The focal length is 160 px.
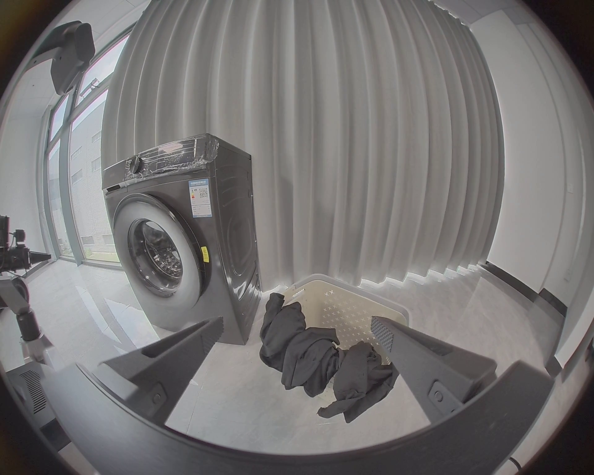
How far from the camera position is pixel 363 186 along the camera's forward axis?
840 millimetres

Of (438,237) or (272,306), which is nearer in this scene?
(272,306)

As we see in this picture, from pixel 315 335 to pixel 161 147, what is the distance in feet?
2.30

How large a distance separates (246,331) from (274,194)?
72.0cm

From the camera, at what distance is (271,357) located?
40.3 centimetres

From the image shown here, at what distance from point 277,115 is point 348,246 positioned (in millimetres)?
860

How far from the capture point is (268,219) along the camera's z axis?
89.5 cm

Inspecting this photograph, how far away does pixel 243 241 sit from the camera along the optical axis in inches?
26.72

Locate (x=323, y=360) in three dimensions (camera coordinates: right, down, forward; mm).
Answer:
(60, 281, 311)

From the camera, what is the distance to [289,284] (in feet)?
3.39

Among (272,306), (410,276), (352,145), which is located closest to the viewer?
(272,306)

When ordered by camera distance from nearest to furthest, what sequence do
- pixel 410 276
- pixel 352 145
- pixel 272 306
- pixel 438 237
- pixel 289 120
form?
1. pixel 272 306
2. pixel 289 120
3. pixel 352 145
4. pixel 438 237
5. pixel 410 276

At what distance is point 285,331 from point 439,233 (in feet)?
4.03

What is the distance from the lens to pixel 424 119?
680 mm

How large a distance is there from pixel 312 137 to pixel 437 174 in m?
0.87

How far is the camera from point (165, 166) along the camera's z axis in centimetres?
37.2

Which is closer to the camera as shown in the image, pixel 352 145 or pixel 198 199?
pixel 198 199

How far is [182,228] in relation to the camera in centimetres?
41.3

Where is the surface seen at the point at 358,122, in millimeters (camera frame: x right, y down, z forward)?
(338, -631, 738)

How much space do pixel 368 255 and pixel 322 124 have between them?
83.4 cm

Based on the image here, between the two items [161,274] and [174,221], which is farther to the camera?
[161,274]

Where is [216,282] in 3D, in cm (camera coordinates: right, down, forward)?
(-27.8, 15.5, 50.6)

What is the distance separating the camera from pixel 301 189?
33.07 inches
